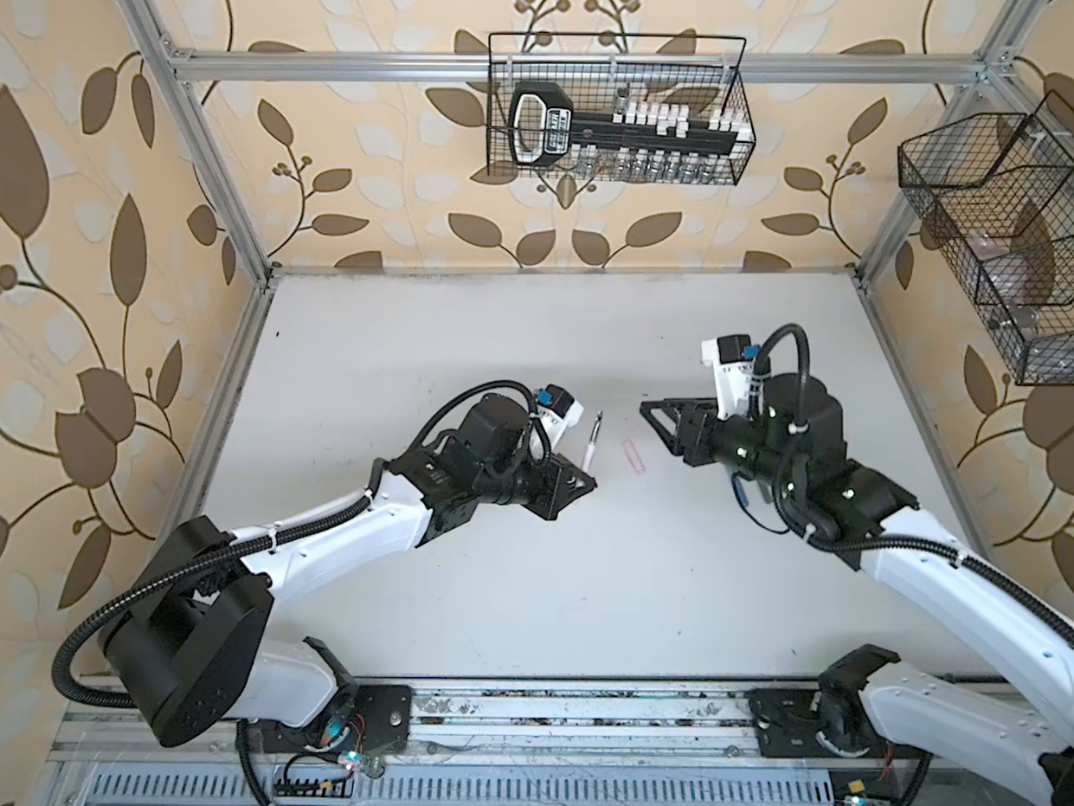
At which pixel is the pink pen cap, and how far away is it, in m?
(633, 456), 0.969 m
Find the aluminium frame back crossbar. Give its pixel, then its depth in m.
(176, 64), 0.923 m
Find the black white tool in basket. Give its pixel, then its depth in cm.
(543, 125), 84.7 cm
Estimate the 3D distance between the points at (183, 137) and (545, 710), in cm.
97.9
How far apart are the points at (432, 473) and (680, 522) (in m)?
0.428
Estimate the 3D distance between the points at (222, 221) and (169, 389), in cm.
32.9
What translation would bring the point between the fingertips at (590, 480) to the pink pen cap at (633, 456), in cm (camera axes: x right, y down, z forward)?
8.2, -0.1, 15.9
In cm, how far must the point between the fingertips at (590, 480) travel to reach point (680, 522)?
17.8
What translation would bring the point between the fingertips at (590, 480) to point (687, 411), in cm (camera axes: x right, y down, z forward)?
9.4, -10.1, -11.4
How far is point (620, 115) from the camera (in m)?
0.831
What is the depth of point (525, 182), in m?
1.129
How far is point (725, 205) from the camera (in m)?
1.139
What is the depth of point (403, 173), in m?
1.093
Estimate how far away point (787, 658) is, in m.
0.804
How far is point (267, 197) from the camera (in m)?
1.134
